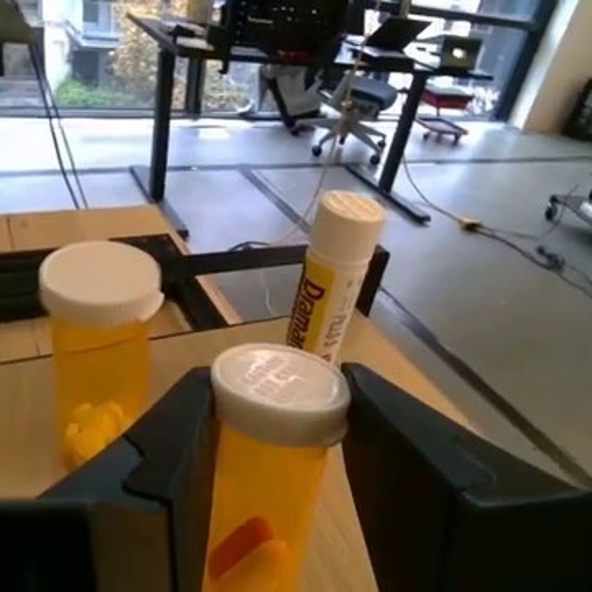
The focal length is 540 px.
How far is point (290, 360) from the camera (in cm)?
10.4
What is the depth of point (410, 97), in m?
2.82
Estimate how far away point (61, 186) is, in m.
2.62
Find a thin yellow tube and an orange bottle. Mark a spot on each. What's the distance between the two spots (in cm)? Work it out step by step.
Thin yellow tube: at (334, 272), depth ≈ 14.6 cm
Orange bottle: at (101, 352), depth ≈ 12.3 cm
Difference in the image plane ≈ 6.1 cm
Depth difference = 14.6 − 12.3 = 2.3 cm
Total distance = √(difference in the image plane² + depth difference²) = √(6.1² + 2.3²) = 6.5 cm
